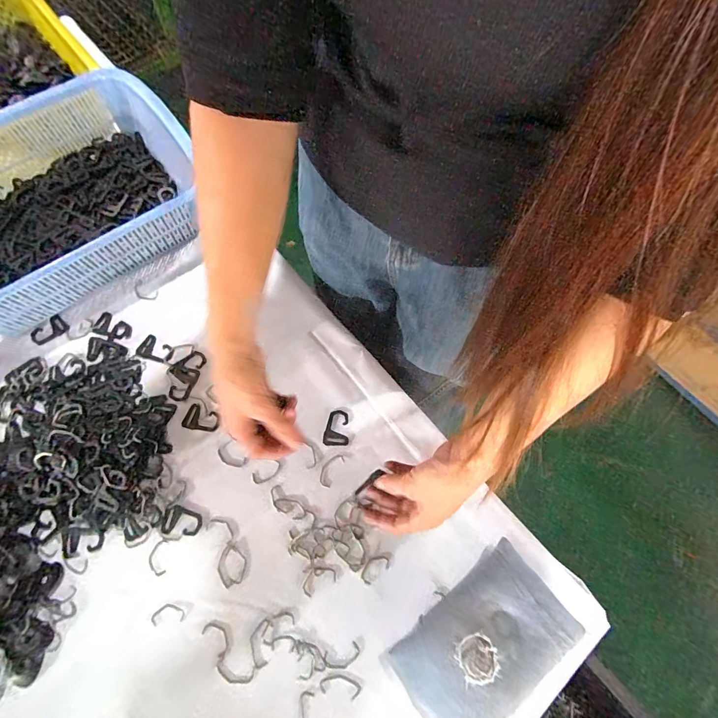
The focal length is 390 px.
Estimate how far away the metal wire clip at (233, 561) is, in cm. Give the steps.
Opposite edges: (239, 542), (225, 587)
Physical size ~ 4.9 cm
Apparent size = sqrt((239 - 225)**2 + (587 - 542)**2) = 47 px
Depth = focal length * physical size / apparent size = 390 * 4.9 / 47 = 40.7 cm
